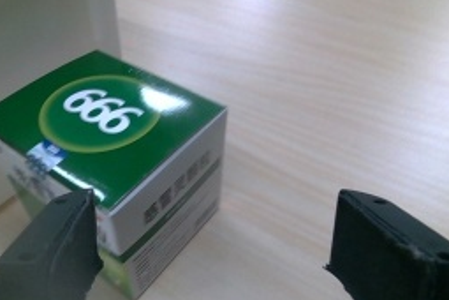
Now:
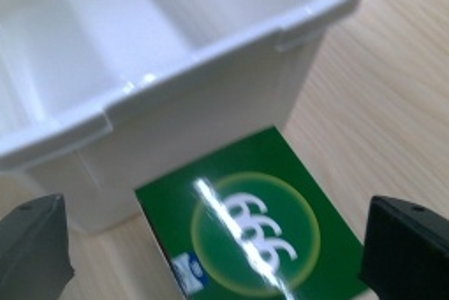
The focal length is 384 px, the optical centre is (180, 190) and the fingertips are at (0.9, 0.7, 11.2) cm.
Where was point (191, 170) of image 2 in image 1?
[27, 89]
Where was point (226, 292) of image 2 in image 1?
[86, 154]
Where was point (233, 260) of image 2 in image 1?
[85, 131]
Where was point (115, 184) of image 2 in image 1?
out of view
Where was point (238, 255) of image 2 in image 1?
[89, 127]
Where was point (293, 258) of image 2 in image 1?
[140, 114]
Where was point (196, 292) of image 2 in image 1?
[57, 163]
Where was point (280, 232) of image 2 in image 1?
[124, 103]
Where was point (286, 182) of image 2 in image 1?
[119, 75]
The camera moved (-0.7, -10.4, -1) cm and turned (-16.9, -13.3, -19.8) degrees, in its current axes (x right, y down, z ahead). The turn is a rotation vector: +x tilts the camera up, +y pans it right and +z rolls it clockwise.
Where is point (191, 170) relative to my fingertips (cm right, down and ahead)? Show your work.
Same point in image 1: (27, 89)
Lens distortion: small
Corrected for the turn = (27, 89) rotated by (16.9, 13.3, 19.8) degrees = (174, -72)
Shift in y = -72 − 170 = -242 px
Pixels from centre = -72 − 190 = -262 px
Depth = (focal length × move down − pixels from centre × move ahead) ÷ shift = (384 × (-10.4) − (-262) × (-1)) ÷ (-242) = (-3993.6 − 262) ÷ (-242) = -4255.6 ÷ (-242) = 17.6 cm
Right of the camera = (x − centre x) × depth ÷ focal length = (191 − 180) × 17.6 ÷ 384 = 0.5 cm
Down from the camera = (y − centre y) × depth ÷ focal length = (170 − 190) × 17.6 ÷ 384 = -0.9 cm
Offset = (right, down, depth) − fingertips = (0.5, -0.9, 17.6) − (0.9, 0.7, 11.2) = (-0.4, -1.6, 6.4) cm
Between the fingers? no
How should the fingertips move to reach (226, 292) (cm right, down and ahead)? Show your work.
Same point in image 1: (86, 154)
Lens distortion: small
Corrected for the turn = (86, 154) rotated by (16.9, 13.3, 19.8) degrees = (211, 20)
Shift in y = 20 − 292 = -272 px
Pixels from centre = 20 − 190 = -170 px
Depth = (focal length × move down − pixels from centre × move ahead) ÷ shift = (384 × (-10.4) − (-170) × (-1)) ÷ (-272) = (-3993.6 − 170) ÷ (-272) = -4163.6 ÷ (-272) = 15.3 cm
Right of the camera = (x − centre x) × depth ÷ focal length = (226 − 180) × 15.3 ÷ 384 = 1.8 cm
Down from the camera = (y − centre y) × depth ÷ focal length = (292 − 190) × 15.3 ÷ 384 = 4.1 cm
Offset = (right, down, depth) − fingertips = (1.8, 4.1, 15.3) − (0.9, 0.7, 11.2) = (0.9, 3.4, 4.1) cm
Between the fingers? no
